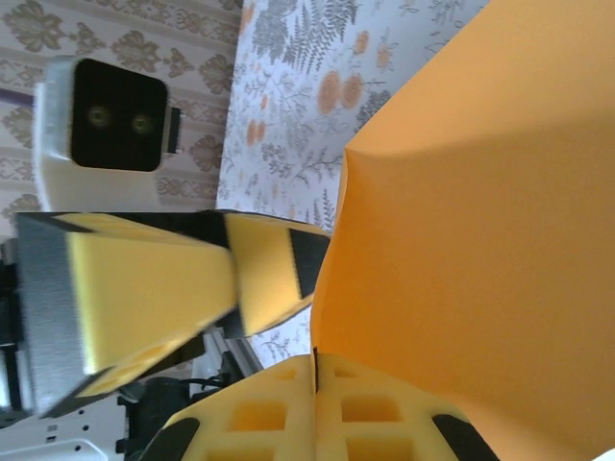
1. Which is closest to the camera between point [311, 259] and point [297, 374]?
Comparing point [311, 259] with point [297, 374], the nearer to the camera is point [297, 374].
2. Please report the distance between the lens and point [23, 438]. Report lengths in millimetres.
The range from the camera to point [23, 438] is 355 millimeters.
3. Point [293, 248] to point [99, 76], how far (millimetres)?
The direct distance between point [293, 248] and point [99, 76] works out to 102 millimeters.
